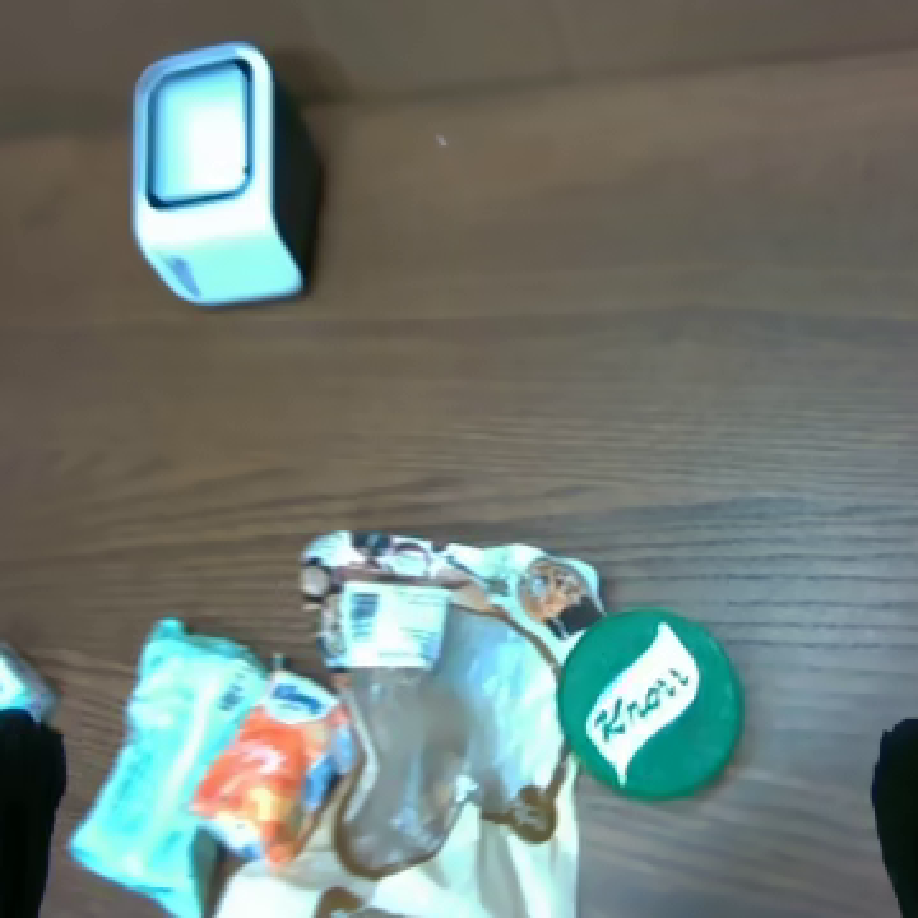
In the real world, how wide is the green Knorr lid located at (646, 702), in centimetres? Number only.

6.4

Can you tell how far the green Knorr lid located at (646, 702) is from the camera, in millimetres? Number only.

290

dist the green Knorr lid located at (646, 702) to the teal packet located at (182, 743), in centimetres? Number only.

24.0

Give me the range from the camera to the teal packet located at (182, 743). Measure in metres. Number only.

0.404

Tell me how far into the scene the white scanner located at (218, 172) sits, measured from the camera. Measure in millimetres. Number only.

459

